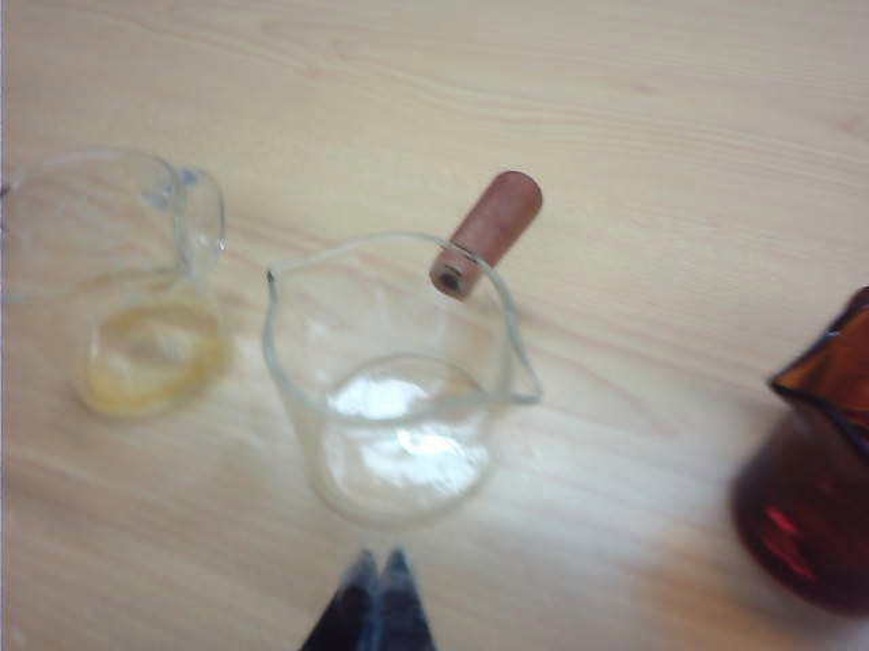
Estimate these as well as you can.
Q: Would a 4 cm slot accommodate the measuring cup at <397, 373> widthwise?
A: no
